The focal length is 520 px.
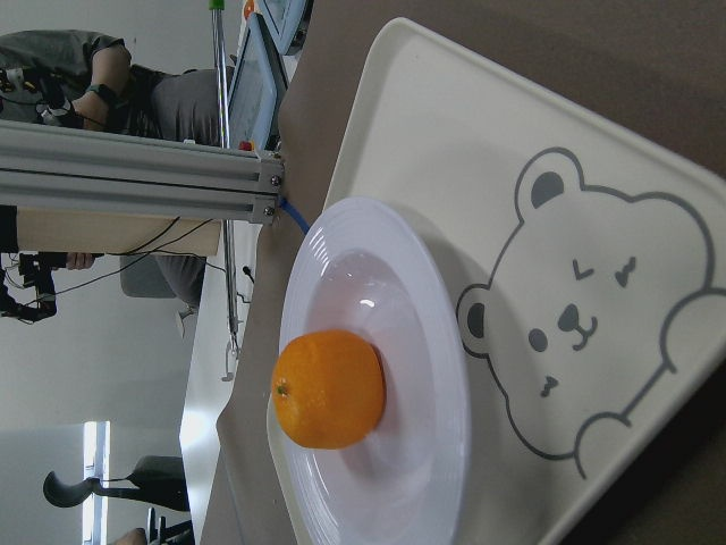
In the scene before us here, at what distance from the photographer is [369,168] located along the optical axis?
35.2cm

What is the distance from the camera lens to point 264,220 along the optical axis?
51.5 centimetres

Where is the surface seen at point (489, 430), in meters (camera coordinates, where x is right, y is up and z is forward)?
(0.058, -0.073, 0.239)

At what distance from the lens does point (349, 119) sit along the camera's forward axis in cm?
35.2

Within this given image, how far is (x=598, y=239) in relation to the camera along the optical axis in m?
0.19

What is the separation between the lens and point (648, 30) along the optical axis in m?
0.18

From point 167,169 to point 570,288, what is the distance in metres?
0.36

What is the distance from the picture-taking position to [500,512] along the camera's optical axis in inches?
9.11

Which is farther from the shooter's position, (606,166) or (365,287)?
(365,287)

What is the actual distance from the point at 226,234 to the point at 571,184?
848mm

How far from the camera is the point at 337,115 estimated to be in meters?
0.40

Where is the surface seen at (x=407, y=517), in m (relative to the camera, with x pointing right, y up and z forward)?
(0.025, -0.137, 0.291)

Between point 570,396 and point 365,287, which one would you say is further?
point 365,287

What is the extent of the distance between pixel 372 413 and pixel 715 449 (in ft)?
0.61

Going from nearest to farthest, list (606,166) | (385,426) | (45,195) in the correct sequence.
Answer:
(606,166)
(385,426)
(45,195)

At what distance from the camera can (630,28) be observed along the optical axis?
185 mm

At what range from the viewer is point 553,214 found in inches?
8.31

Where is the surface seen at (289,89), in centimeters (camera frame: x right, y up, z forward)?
(-6.9, 17.0, 49.2)

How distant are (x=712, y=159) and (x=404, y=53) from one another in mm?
201

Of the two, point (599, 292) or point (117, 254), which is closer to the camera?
point (599, 292)

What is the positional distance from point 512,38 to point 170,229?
3.254ft

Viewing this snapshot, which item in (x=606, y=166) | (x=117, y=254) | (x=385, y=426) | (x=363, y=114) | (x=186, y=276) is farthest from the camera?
(x=186, y=276)

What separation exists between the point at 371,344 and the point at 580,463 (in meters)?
0.16
